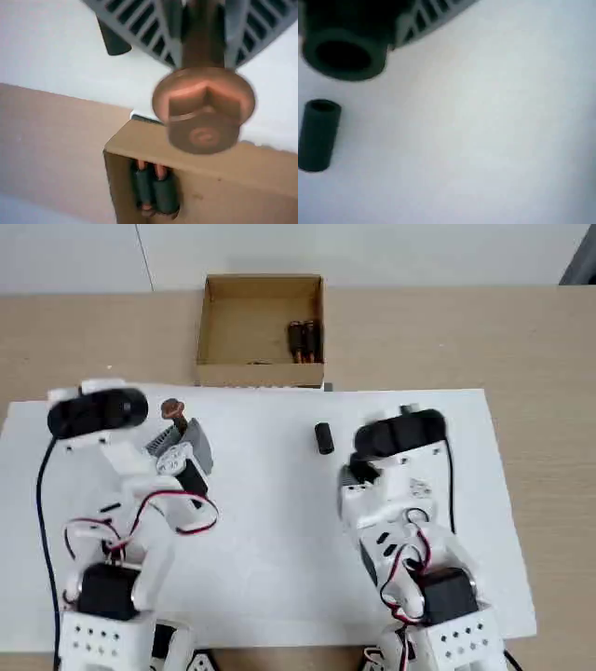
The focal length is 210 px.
measured distance the surface at (x=563, y=217) to the surface at (x=580, y=209): 17 mm
depth of the surface at (x=563, y=217): 192 mm
the surface at (x=580, y=209) camera depth: 192 mm
